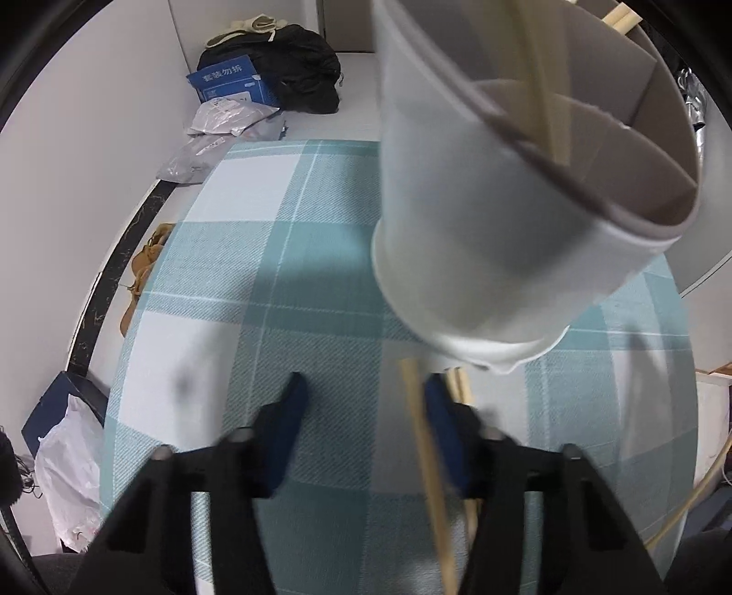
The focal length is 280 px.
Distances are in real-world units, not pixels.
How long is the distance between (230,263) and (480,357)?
0.458 ft

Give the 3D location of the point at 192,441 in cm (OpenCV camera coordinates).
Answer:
(-8.3, 6.2, 10.6)

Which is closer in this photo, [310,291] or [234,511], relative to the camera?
[234,511]

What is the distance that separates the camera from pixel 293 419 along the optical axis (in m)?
0.10

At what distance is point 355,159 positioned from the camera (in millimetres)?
188

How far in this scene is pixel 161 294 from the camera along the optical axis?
0.453 feet

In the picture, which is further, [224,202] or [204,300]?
[224,202]

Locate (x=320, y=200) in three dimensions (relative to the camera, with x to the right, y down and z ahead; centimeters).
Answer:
(-2.9, -7.0, 16.8)

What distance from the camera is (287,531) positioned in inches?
3.58

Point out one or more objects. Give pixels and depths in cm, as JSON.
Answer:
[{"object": "loose chopstick", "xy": [427, 462], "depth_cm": 10.6}, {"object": "divided grey holder", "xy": [493, 220], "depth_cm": 5.3}, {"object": "teal-and-white plaid tablecloth", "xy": [284, 256], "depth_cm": 14.9}, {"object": "pale grey utensil holder", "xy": [480, 238], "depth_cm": 6.0}]

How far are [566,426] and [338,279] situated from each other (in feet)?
0.47

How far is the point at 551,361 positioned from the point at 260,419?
5.45 inches

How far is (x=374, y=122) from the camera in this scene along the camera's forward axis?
92.2cm

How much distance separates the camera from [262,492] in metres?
0.06

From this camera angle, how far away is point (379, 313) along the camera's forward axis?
0.444 feet

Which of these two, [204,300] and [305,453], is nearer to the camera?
[305,453]

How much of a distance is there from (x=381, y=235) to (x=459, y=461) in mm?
98

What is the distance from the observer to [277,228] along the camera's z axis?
0.519 ft
